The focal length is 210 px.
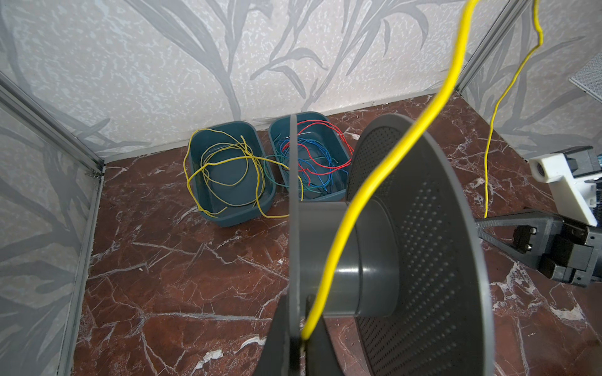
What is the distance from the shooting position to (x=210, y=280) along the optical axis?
42.0 cm

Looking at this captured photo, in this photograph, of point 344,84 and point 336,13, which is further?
point 344,84

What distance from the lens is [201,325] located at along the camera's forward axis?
38.4 cm

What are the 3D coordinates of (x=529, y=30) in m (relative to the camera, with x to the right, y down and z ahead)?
(0.641, -0.409, 0.590)

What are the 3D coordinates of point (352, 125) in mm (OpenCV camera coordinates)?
(160, -178, 646)

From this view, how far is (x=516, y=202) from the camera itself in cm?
53.5

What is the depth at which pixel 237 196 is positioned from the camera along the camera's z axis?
1.661 feet

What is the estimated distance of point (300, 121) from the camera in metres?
0.575

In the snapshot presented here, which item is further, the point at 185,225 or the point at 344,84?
the point at 344,84

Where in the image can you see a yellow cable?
[339,234]

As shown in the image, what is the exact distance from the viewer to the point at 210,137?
53.8 centimetres

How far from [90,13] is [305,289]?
54.8 centimetres

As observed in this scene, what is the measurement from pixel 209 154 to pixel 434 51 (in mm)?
736

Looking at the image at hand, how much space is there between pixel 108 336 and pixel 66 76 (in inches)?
18.41

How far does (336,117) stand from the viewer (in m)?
0.660

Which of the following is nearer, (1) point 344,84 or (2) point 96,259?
(2) point 96,259

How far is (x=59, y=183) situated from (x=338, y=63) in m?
0.729

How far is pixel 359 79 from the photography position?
2.134 feet
